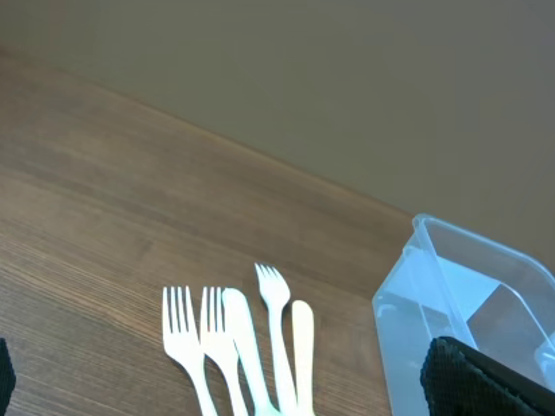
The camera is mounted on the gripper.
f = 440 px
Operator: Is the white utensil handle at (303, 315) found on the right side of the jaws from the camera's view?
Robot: yes
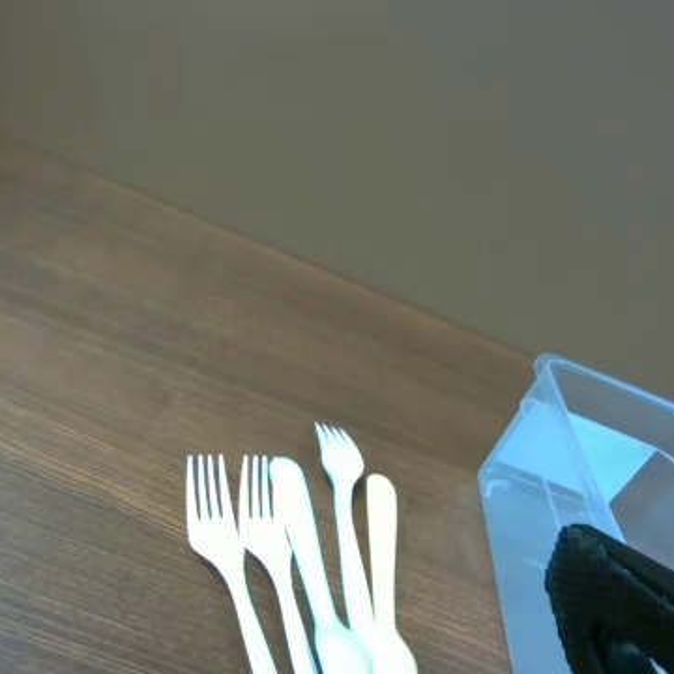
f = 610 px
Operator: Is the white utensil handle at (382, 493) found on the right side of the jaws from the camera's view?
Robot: yes
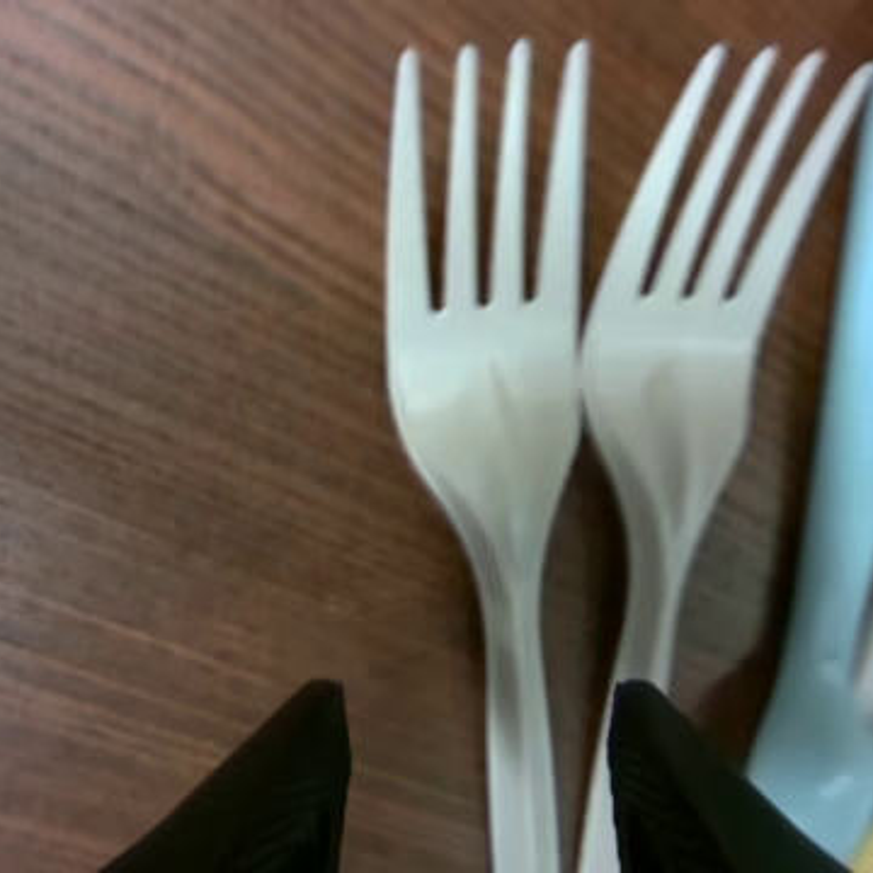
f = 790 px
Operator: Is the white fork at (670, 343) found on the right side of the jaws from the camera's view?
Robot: yes
